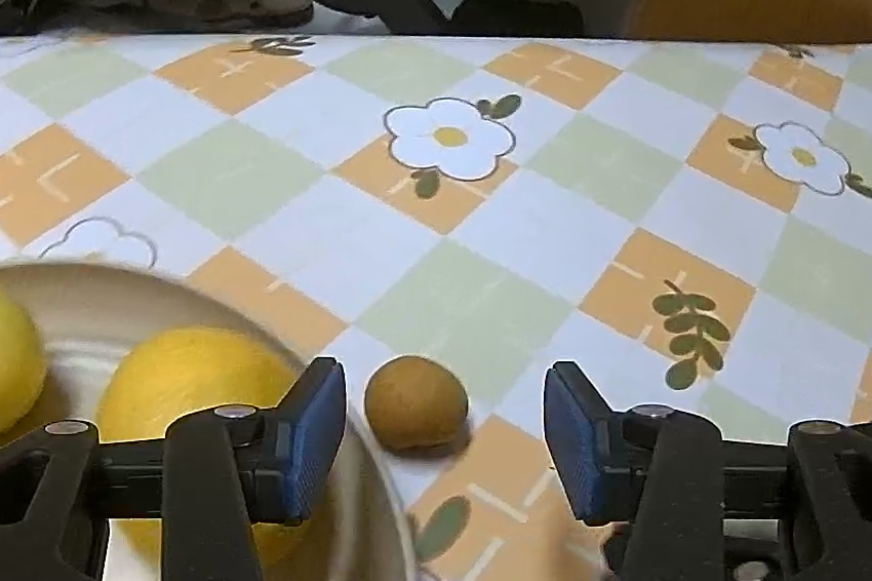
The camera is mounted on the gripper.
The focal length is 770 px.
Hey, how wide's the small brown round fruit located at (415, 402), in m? 0.028 metres
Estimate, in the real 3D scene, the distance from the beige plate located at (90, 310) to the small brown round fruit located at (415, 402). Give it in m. 0.101 metres
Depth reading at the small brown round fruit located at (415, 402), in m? 0.206 metres
